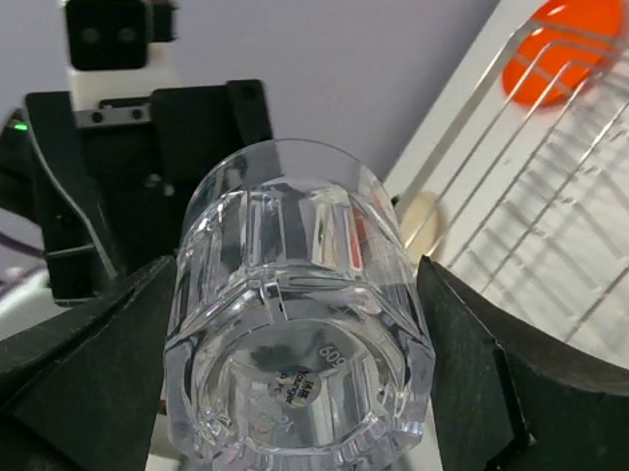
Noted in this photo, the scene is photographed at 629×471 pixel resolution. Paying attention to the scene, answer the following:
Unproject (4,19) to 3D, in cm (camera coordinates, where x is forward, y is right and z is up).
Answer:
(64.5, -39.2, 27.3)

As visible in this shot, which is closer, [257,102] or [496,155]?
[257,102]

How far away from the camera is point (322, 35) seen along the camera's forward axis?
73.8cm

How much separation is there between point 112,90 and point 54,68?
0.495 meters

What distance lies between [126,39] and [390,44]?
56.5 cm

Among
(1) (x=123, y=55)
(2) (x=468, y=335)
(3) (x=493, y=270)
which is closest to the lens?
(2) (x=468, y=335)

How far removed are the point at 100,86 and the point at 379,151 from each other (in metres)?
0.612

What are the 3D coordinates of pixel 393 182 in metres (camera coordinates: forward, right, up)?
(0.808, 0.121, 0.083)

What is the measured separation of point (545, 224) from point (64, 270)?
0.439 meters

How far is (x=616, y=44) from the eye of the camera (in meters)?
0.509

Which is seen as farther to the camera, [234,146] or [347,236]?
[234,146]

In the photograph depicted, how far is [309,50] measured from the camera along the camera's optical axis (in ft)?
2.443

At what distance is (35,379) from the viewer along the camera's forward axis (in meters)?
0.034

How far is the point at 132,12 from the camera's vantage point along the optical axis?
0.868 ft

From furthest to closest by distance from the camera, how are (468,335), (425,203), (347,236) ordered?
(425,203) → (347,236) → (468,335)

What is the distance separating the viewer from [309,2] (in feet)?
2.338

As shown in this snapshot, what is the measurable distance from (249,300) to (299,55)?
689mm

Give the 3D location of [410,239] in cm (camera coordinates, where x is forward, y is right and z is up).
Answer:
(68.5, 12.5, -0.5)

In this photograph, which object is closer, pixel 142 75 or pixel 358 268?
pixel 358 268

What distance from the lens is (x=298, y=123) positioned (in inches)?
31.25

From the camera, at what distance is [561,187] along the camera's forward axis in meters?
0.501

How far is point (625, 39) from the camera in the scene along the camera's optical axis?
1.664 feet

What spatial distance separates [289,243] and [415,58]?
0.730 m
